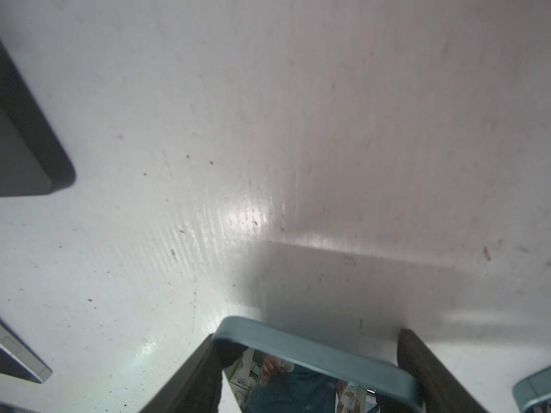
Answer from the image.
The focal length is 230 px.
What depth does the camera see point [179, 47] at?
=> 6.7 cm
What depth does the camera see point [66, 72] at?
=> 8.1 cm
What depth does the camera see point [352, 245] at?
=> 7.8 cm
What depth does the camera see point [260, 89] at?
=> 6.6 cm
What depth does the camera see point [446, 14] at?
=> 4.7 cm
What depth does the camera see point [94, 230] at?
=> 11.3 cm
